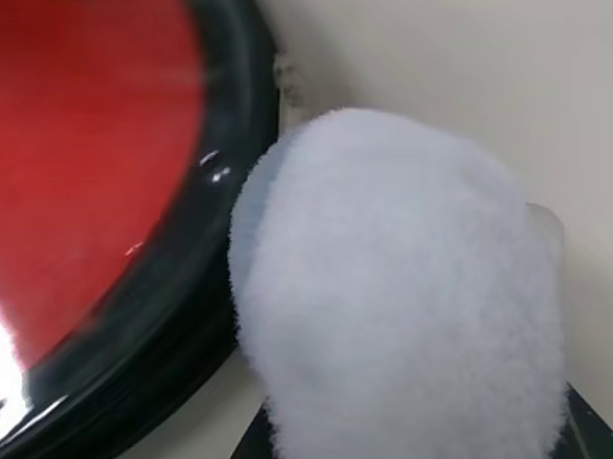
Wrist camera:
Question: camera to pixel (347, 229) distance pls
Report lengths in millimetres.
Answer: 64 millimeters

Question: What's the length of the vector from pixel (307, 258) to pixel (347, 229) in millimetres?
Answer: 5 millimeters

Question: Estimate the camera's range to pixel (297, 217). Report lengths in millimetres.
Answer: 67 millimeters

